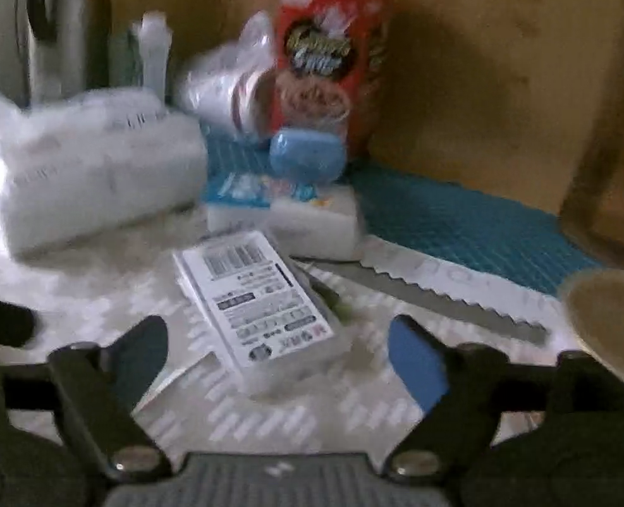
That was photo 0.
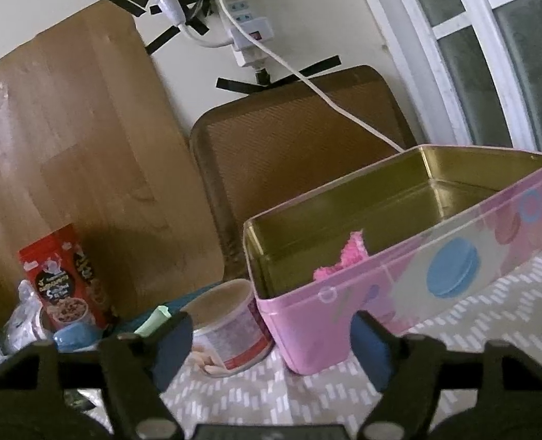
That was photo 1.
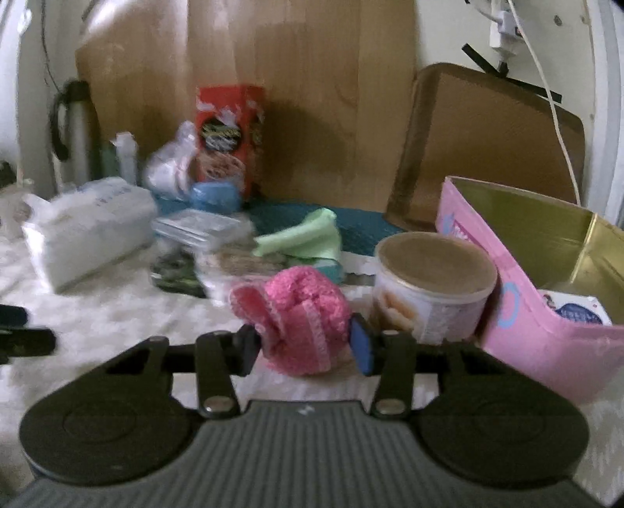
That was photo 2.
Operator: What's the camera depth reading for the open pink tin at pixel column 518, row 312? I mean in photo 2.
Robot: Looks like 5.1 inches.
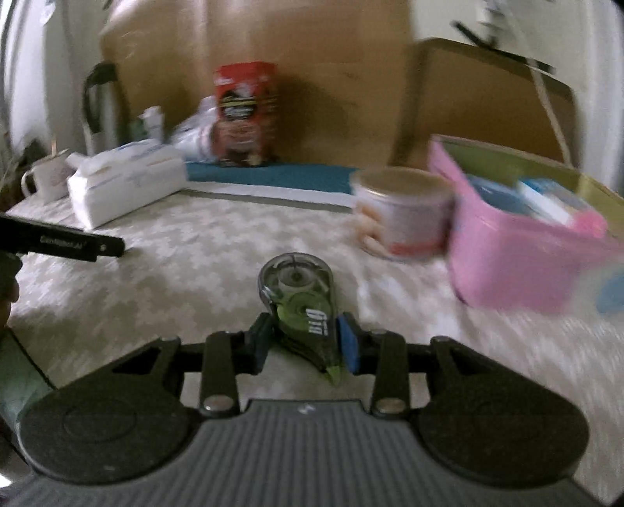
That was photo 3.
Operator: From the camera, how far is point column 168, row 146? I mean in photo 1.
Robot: Roughly 24.1 inches from the viewpoint.
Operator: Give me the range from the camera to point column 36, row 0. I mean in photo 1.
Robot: 21.0 inches.
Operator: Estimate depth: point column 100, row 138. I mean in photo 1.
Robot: About 23.3 inches from the camera.
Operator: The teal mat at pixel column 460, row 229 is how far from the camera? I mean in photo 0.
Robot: It's 13.7 inches away.
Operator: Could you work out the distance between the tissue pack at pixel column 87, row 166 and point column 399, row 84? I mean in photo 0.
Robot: Around 13.3 inches.
